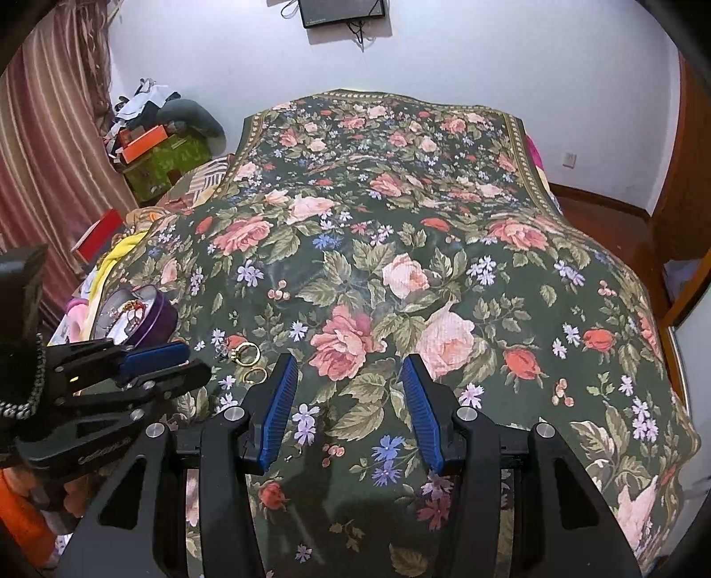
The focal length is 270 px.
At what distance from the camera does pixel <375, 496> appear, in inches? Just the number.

3.7

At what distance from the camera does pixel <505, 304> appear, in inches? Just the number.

5.5

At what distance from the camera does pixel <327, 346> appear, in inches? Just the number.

7.4

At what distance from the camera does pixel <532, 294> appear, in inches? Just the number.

5.5

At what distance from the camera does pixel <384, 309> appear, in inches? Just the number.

7.6

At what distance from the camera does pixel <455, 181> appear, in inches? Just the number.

18.7

